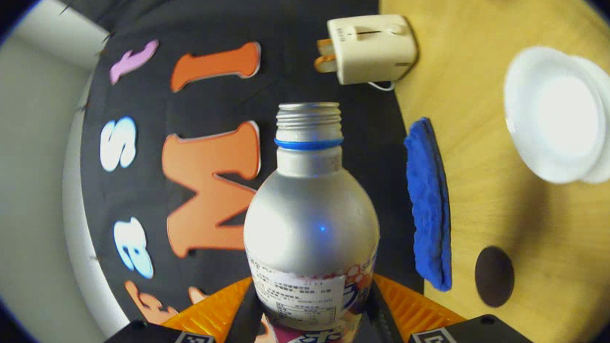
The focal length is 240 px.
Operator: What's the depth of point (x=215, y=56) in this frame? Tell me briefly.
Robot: From where the picture was taken, point (x=215, y=56) is about 47.9 centimetres away.
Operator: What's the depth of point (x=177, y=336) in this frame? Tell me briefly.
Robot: From where the picture was taken, point (x=177, y=336) is about 5.7 centimetres away.
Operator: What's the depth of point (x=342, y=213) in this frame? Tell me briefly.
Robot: From where the picture was taken, point (x=342, y=213) is about 8.5 centimetres away.
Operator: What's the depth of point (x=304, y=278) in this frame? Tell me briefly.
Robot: From where the picture was taken, point (x=304, y=278) is about 8.0 centimetres away.
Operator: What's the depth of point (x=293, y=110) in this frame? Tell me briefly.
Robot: From where the picture was taken, point (x=293, y=110) is about 8.5 centimetres away.
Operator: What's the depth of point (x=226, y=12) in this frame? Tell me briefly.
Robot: From where the picture was taken, point (x=226, y=12) is about 48.2 centimetres away.
